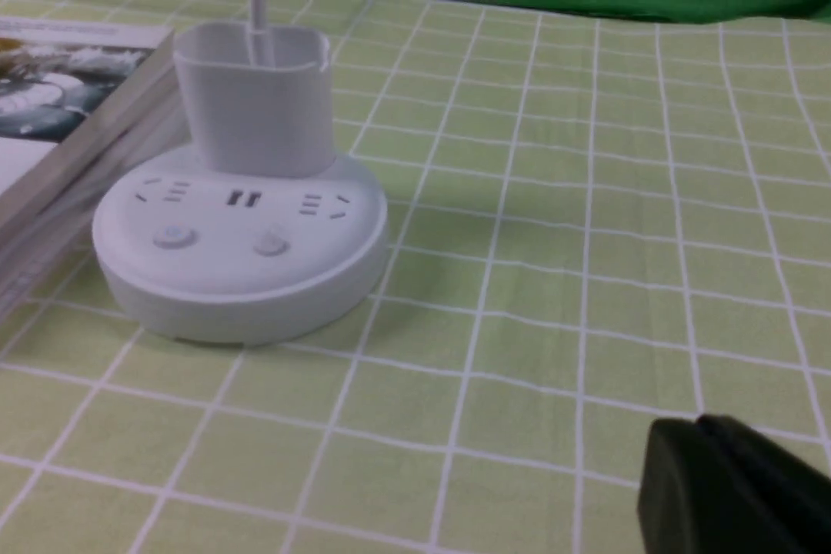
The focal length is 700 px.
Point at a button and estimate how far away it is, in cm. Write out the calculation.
Position in the image: (176, 237)
Endpoints: (154, 236), (196, 236)
Span in pixels = 196 - 154 = 42 px
Real span ~ 1.8 cm
Depth = focal length * real span / span in pixels = 700 * 1.8 / 42 = 30.0 cm
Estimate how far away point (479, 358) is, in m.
0.301
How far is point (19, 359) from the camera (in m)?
0.288
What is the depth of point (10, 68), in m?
0.400
